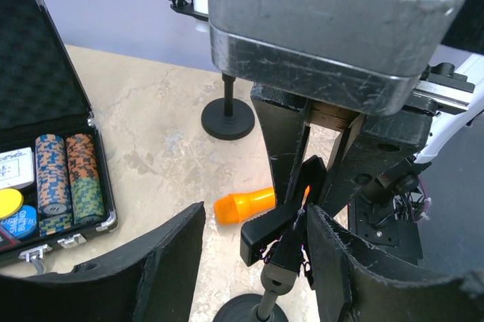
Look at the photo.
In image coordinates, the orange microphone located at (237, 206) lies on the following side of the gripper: left.
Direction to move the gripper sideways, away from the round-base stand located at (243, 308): right.
